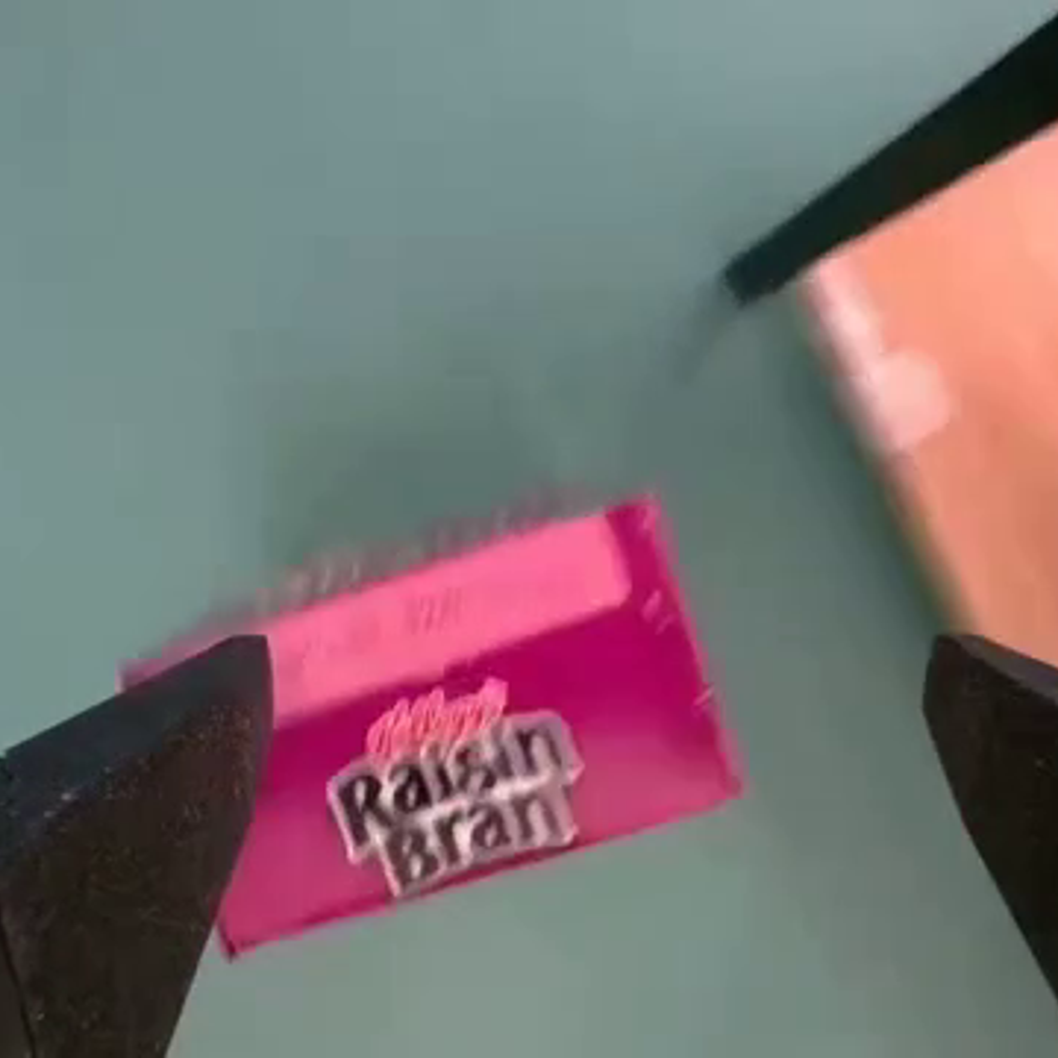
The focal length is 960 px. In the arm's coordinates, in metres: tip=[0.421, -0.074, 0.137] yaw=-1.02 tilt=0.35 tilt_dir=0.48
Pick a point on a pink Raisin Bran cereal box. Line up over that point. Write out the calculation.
Pink Raisin Bran cereal box: pixel (501, 733)
Spot straight below the gripper: (613, 671)
Error right in the picture ≈ -0.014 m
Error up in the picture ≈ -0.007 m
Picture right, in the arm's axes = (cos(yaw), sin(yaw)) = (cos(-1.02), sin(-1.02)) = (0.523, -0.852)
Picture up, in the arm's axes = (-sin(yaw), cos(yaw)) = (0.852, 0.523)
Move = error right * picture right + error up * picture up = -0.014 * (0.523, -0.852) + (-0.007) * (0.852, 0.523) = (-0.013, 0.008) m
New position = tip + move = (0.421, -0.074) + (-0.013, 0.008) = (0.408, -0.066) m
Length of the move = sqrt((-0.013)^2 + 0.008^2) = 0.015 m
Lined up before moving (within 0.02 m)? 0.015 < 0.02, so yes
